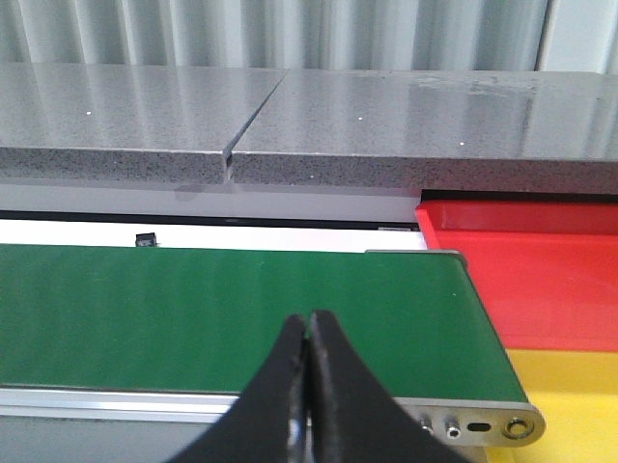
Next: depth of the spot at pixel (119, 237) minus depth of the spot at pixel (445, 274). Report lengths in cm. Answer in JSON.
Answer: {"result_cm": 19.9}
What is the depth value of the spot at pixel (448, 237) in cm? Answer in JSON.
Answer: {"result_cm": 54.1}
How far off is the spot at pixel (462, 279) from whoever took this picture in cm? Answer in JSON.
Answer: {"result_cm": 34.6}
What distance separates the spot at pixel (320, 288) from the camera in cm? Answer in JSON.
Answer: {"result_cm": 33.3}
